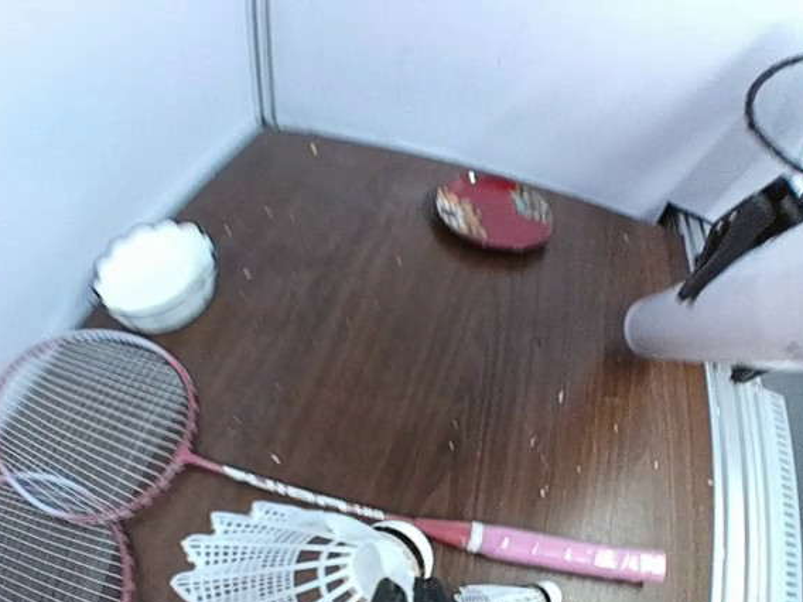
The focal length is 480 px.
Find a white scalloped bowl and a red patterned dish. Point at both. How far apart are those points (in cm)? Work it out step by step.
White scalloped bowl: at (154, 283), depth ≈ 47.7 cm
Red patterned dish: at (496, 212), depth ≈ 60.0 cm
Difference in the image plane ≈ 41.4 cm
Depth difference = 60.0 − 47.7 = 12.3 cm
Distance = √(difference in the image plane² + depth difference²) = √(41.4² + 12.3²) = 43.2 cm
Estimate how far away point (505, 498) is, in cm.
38.4
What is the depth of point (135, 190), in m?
0.521
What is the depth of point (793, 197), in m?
0.207
